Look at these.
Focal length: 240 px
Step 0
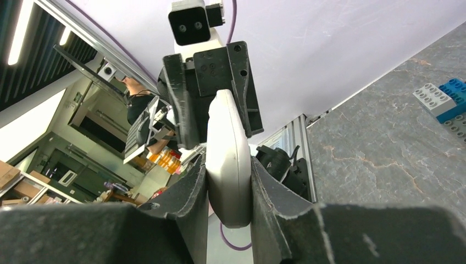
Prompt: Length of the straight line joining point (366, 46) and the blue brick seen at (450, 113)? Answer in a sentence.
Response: Going straight from point (366, 46) to the blue brick seen at (450, 113) covers 12.9 in.

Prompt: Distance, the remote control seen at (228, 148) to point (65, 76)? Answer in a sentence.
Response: The 3D distance between the remote control seen at (228, 148) and point (65, 76) comes to 209.5 in.

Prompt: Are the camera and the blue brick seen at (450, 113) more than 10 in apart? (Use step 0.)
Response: Yes.

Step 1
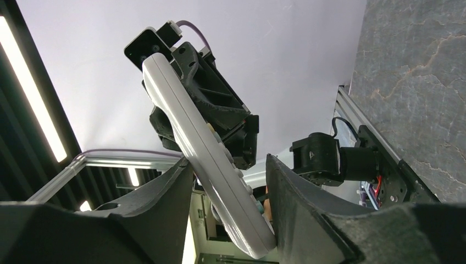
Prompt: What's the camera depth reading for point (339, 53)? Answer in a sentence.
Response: From the lens, point (339, 53) is about 25.1 in away.

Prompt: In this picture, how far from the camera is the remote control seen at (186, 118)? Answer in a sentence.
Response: The range from the camera to the remote control seen at (186, 118) is 5.1 in.

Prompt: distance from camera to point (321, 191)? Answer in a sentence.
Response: The scene depth at point (321, 191) is 3.5 in.

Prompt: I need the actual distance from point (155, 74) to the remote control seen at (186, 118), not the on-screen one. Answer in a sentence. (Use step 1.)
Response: Taking depth into account, point (155, 74) and the remote control seen at (186, 118) are 1.4 in apart.

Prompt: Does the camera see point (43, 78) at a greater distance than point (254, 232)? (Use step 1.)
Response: Yes.

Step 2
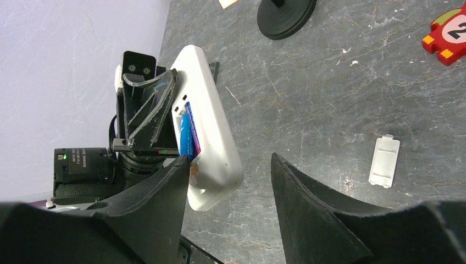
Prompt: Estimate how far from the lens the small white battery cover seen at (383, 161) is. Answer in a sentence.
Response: The camera is separated from the small white battery cover seen at (383, 161) by 11.0 in.

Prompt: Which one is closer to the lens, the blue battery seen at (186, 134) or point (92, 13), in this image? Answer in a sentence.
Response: The nearer to the camera, of the blue battery seen at (186, 134) and point (92, 13), is the blue battery seen at (186, 134).

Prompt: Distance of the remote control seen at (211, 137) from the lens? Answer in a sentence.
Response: The range from the camera to the remote control seen at (211, 137) is 5.8 in.

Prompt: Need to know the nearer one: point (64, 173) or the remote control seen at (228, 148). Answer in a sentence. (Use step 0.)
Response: Of point (64, 173) and the remote control seen at (228, 148), the camera is closer to the remote control seen at (228, 148).

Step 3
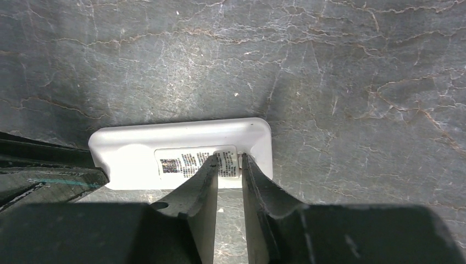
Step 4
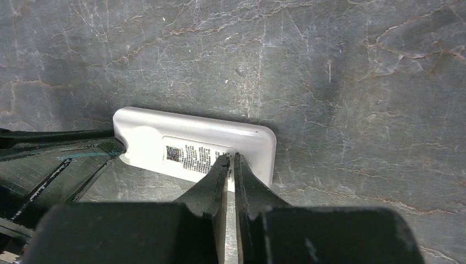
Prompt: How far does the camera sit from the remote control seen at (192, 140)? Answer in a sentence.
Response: From where the picture was taken, the remote control seen at (192, 140) is about 6.4 in away.

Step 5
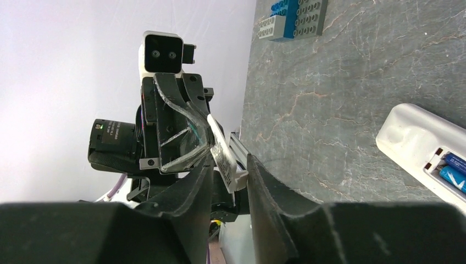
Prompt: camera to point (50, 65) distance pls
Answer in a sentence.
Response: The scene depth at point (50, 65) is 23.0 in.

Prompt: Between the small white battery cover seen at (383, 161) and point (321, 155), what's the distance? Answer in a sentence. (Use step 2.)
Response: The Euclidean distance from the small white battery cover seen at (383, 161) to point (321, 155) measures 3.0 in.

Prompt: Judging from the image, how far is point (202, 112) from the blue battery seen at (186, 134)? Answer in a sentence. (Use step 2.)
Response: The vector from point (202, 112) to the blue battery seen at (186, 134) has a length of 0.7 in.

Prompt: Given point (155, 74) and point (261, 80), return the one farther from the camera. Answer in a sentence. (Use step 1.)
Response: Of point (155, 74) and point (261, 80), the more remote from the camera is point (261, 80).

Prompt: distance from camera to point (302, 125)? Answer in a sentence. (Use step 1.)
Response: Measured from the camera, point (302, 125) is 29.7 in away.

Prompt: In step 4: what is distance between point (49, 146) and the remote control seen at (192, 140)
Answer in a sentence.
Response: Going straight from point (49, 146) to the remote control seen at (192, 140) covers 3.9 in.

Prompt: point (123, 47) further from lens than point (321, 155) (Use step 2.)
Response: Yes.

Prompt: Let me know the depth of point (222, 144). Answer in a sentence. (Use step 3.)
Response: From where the picture was taken, point (222, 144) is about 6.2 in away.

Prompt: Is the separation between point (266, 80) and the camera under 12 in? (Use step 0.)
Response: No.

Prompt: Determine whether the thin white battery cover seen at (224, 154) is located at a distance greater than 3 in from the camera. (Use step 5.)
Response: Yes.

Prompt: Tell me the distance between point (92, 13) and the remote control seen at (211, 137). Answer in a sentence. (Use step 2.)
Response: The real-world distance between point (92, 13) and the remote control seen at (211, 137) is approximately 29.4 in.

